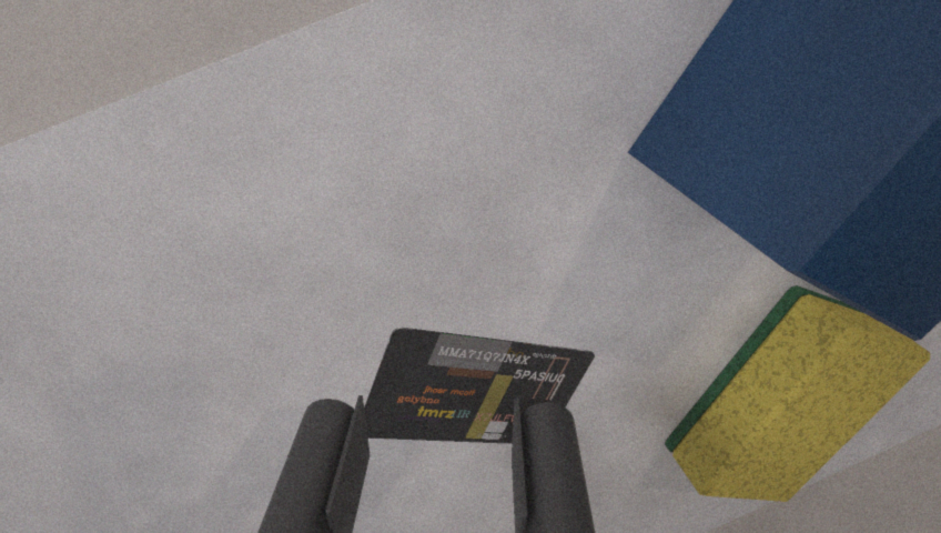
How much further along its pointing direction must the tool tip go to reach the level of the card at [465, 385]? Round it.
0.06 m
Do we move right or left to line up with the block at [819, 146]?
Right
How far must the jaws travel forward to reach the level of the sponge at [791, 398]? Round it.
0.07 m
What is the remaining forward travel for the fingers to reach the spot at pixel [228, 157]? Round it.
0.04 m
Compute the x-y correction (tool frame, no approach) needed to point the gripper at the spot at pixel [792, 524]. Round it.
Right: 0.22 m, then down: 0.23 m
